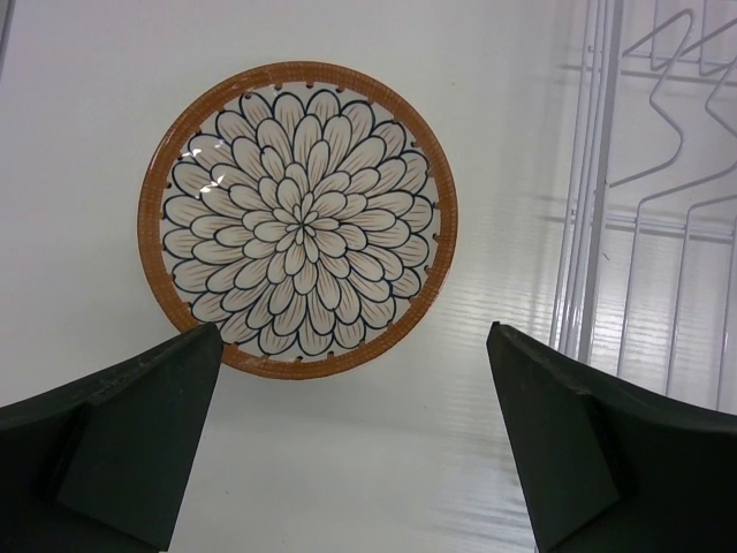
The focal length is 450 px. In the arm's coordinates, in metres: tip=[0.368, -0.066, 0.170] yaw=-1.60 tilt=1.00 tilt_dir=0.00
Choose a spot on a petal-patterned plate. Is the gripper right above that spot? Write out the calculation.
Petal-patterned plate: pixel (297, 224)
Going straight down, the gripper lands at: (370, 334)
Offset right in the image ~ -0.050 m
Offset up in the image ~ 0.077 m
Image right, in the arm's axes = (cos(yaw), sin(yaw)) = (cos(-1.60), sin(-1.60)) = (-0.029, -1.000)
Image up, in the arm's axes = (-sin(yaw), cos(yaw)) = (1.000, -0.029)
Move = offset right * image right + offset up * image up = -0.050 * (-0.029, -1.000) + 0.077 * (1.000, -0.029) = (0.078, 0.048) m
Target = tip + move = (0.368, -0.066) + (0.078, 0.048) = (0.446, -0.018) m
Length of the move = sqrt(0.078**2 + 0.048**2) = 0.092 m
Lined up (within 0.02 m)? 0.092 >= 0.02, so no
